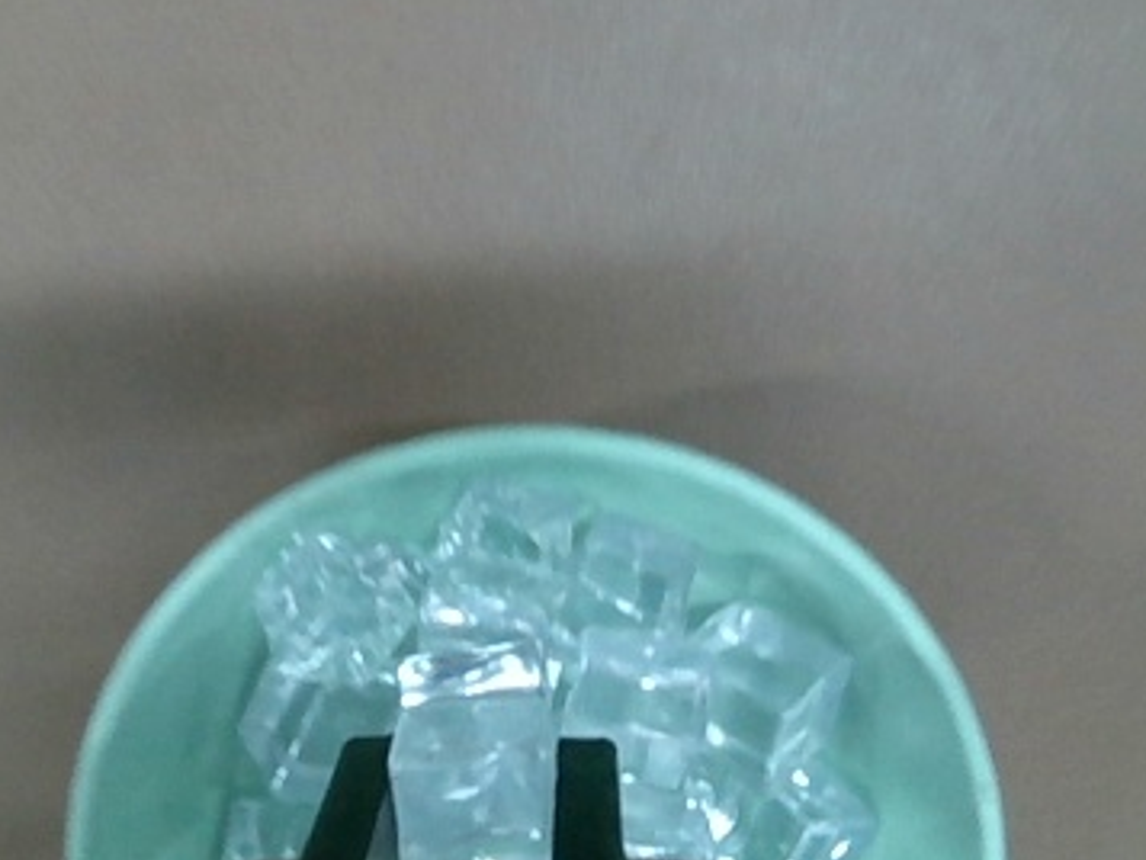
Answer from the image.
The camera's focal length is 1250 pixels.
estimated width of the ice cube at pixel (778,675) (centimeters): 2
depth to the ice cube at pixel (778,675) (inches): 8
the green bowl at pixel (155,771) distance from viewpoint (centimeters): 19
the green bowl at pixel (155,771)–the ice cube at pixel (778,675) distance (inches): 4
